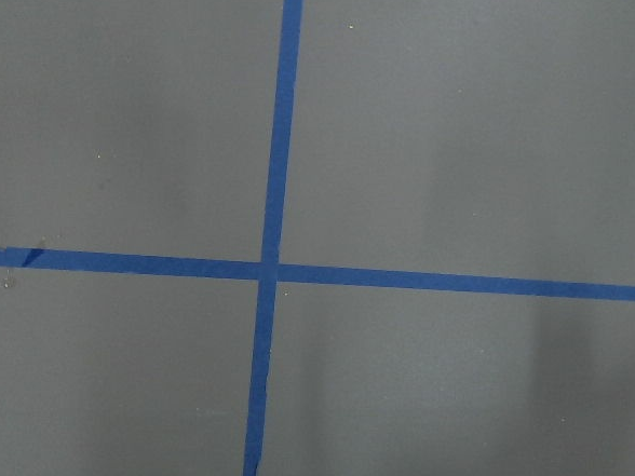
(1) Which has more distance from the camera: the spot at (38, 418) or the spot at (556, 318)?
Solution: spot at (556, 318)
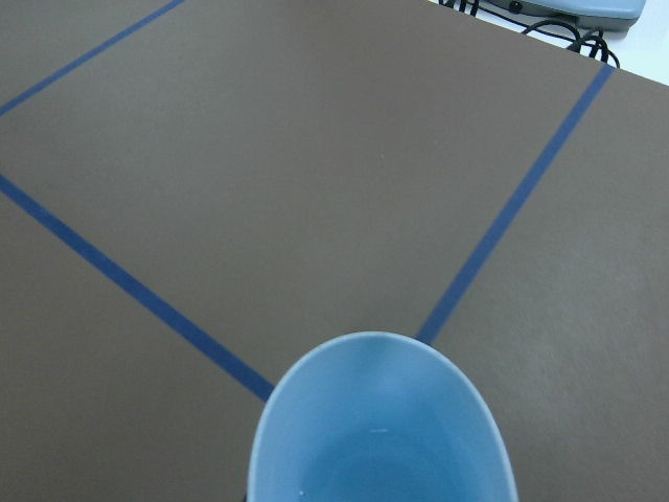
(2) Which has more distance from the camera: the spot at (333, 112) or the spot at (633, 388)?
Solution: spot at (333, 112)
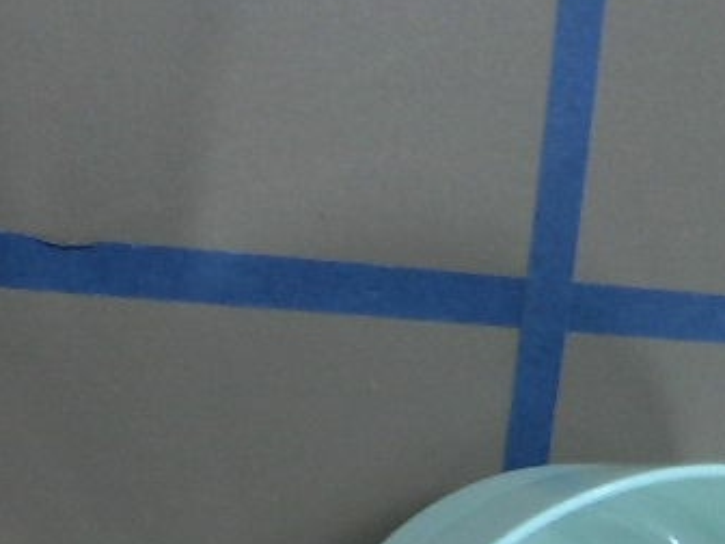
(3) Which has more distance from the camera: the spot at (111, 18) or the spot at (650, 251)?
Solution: spot at (650, 251)
